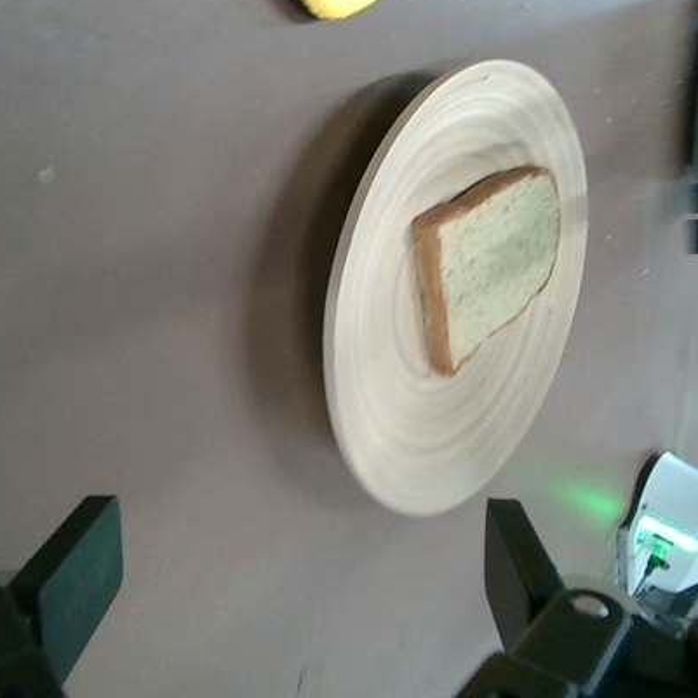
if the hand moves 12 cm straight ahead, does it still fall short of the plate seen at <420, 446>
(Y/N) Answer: Y
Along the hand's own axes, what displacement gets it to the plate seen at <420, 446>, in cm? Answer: 6.0 right, 7.0 down and 28.4 forward
